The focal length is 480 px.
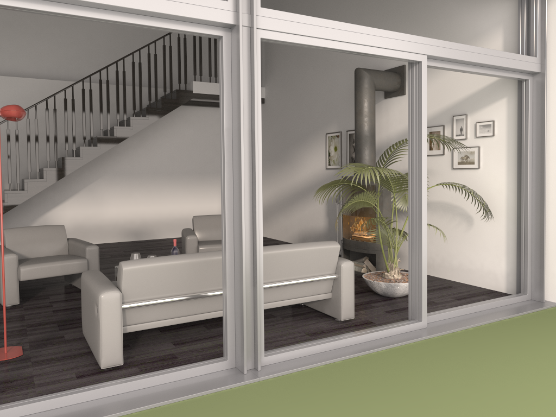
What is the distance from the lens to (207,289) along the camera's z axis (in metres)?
3.55

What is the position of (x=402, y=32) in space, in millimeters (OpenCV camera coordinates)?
(1624, -2054, 6272)

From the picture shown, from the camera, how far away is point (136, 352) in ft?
11.5

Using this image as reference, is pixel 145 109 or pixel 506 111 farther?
pixel 145 109

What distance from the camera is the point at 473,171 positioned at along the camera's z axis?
5380 millimetres

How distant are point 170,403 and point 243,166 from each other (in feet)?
4.70

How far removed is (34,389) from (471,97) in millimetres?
4935

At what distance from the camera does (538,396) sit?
2747 millimetres

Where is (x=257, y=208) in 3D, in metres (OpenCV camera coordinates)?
(-0.13, 0.12, 3.06)

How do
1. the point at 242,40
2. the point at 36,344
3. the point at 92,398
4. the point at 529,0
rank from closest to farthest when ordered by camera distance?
the point at 92,398 → the point at 242,40 → the point at 36,344 → the point at 529,0

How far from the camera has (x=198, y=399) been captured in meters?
2.76

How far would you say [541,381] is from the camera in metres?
2.94

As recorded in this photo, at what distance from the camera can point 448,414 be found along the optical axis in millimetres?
2557

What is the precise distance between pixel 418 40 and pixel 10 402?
12.2 feet

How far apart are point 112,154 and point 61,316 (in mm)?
5196

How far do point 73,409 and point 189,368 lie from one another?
0.68m

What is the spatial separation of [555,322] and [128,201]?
24.5 feet

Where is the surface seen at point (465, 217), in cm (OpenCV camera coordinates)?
(214, 32, 550)

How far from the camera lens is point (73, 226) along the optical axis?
883 cm

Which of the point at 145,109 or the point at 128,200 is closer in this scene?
the point at 145,109

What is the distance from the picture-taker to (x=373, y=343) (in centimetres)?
357

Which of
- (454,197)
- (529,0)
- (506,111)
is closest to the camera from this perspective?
(529,0)
